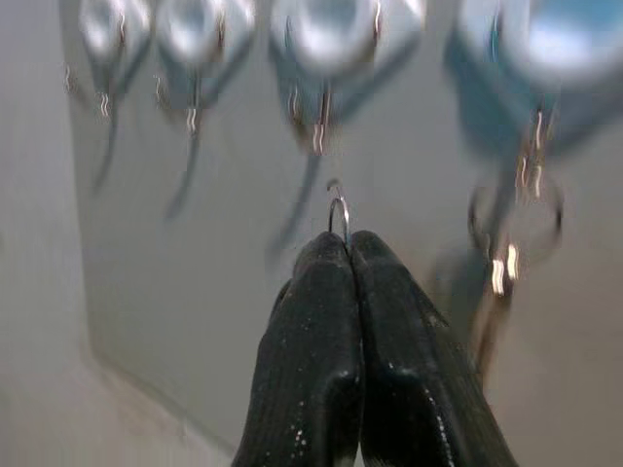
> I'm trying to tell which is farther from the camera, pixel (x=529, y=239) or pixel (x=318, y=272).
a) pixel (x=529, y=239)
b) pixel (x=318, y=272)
a)
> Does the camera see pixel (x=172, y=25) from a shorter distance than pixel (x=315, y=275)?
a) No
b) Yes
a)
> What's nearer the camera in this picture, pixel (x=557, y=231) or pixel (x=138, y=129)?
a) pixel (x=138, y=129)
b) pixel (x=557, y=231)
b)
